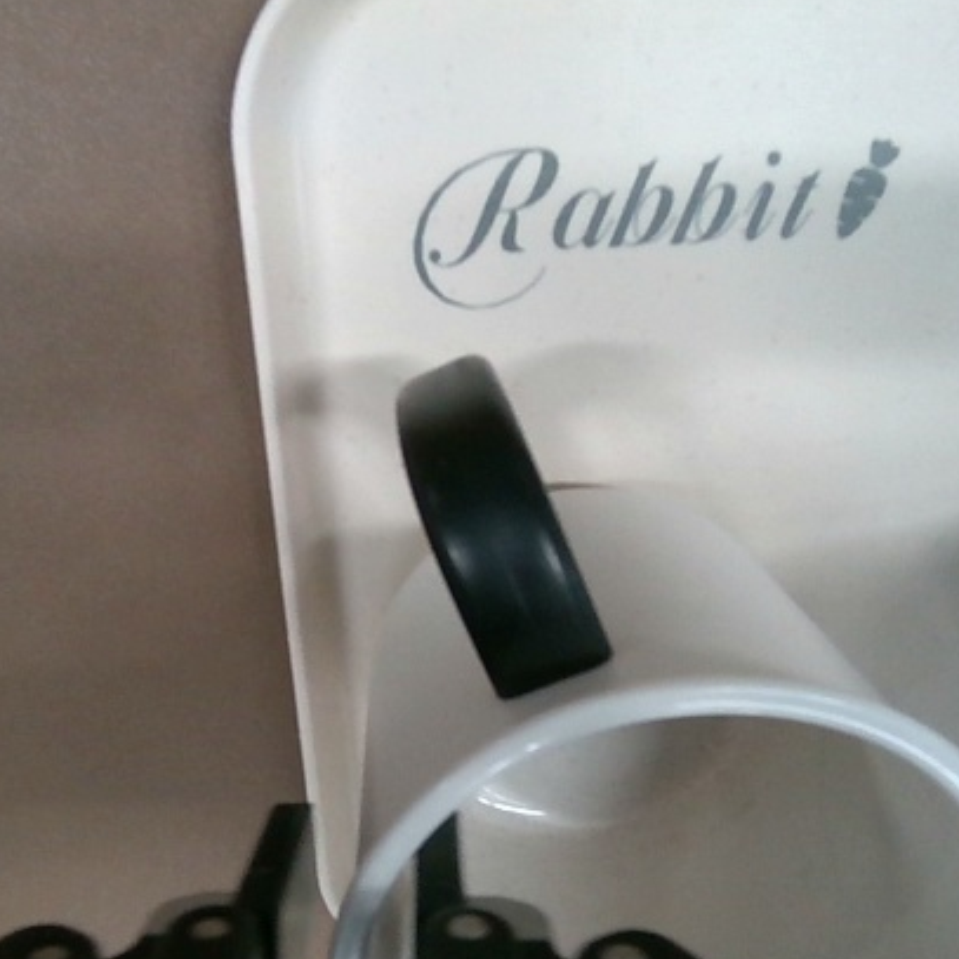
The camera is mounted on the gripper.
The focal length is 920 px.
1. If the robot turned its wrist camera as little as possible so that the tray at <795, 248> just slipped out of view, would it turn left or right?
left
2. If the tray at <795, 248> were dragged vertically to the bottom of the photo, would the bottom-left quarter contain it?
no
